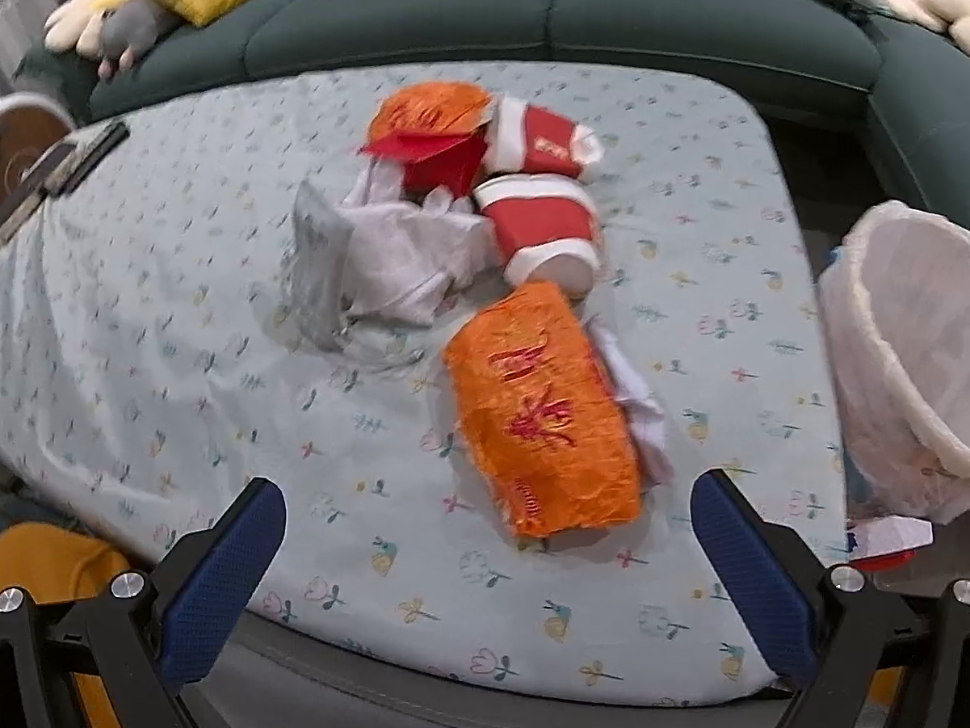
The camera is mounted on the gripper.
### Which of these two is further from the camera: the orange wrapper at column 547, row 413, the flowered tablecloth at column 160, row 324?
the flowered tablecloth

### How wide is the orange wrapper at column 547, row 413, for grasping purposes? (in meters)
0.083 meters

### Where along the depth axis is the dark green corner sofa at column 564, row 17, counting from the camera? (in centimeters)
81.2 centimeters

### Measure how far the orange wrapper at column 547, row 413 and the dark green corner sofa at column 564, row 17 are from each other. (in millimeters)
868 millimeters

